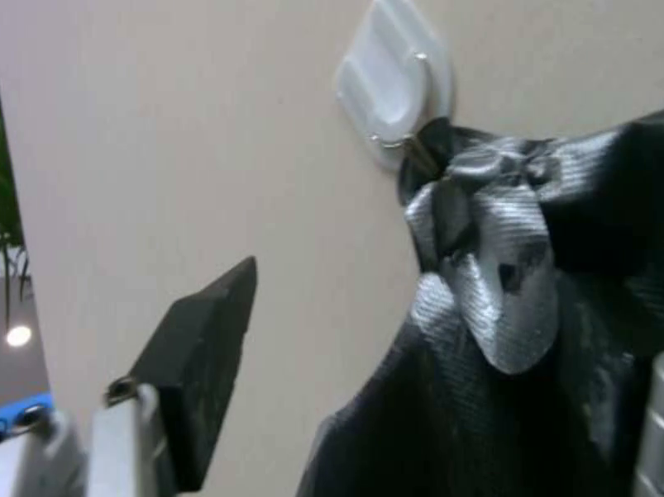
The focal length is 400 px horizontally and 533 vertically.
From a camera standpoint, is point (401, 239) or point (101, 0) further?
point (101, 0)

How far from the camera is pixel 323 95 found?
0.18 meters

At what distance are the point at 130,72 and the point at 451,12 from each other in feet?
1.00

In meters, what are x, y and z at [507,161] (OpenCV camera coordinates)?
(0.049, -0.018, 0.108)

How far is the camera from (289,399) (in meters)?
0.21

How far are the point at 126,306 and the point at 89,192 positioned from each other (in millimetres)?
126

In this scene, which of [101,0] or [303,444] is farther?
[101,0]

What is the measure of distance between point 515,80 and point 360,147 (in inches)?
2.60

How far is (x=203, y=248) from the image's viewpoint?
0.27m

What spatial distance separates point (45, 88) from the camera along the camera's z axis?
0.54 m

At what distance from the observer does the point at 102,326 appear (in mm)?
425

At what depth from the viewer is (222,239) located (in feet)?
0.82

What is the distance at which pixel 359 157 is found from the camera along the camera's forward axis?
168 mm

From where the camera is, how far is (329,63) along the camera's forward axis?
0.583 feet

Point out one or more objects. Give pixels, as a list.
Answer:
- clip (487, 279)

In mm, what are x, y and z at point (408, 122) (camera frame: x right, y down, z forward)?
(28, -34, 142)

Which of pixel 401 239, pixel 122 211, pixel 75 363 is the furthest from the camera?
pixel 75 363

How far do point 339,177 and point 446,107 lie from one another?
2.22 inches
